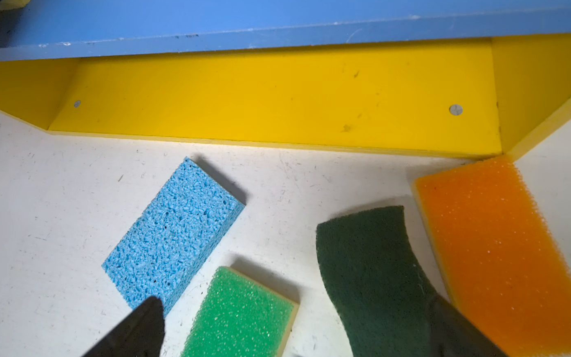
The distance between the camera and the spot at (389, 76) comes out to 24.2 cm.
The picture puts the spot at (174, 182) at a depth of 27.1 cm.
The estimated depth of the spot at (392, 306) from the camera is 18.5 cm.
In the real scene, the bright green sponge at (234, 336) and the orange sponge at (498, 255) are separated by 18.9 cm, point to point.
